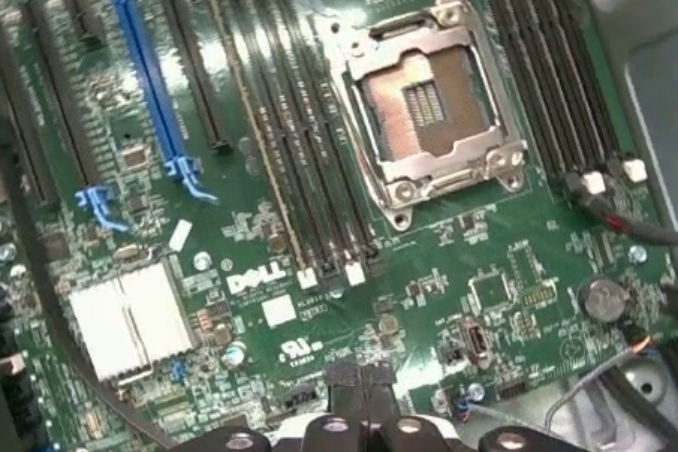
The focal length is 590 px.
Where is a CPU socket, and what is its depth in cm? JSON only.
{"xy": [418, 84], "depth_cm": 27.5}
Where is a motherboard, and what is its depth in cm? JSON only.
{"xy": [298, 123], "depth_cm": 27.0}
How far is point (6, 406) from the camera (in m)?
0.243
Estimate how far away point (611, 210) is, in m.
0.257
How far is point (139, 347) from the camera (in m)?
0.262
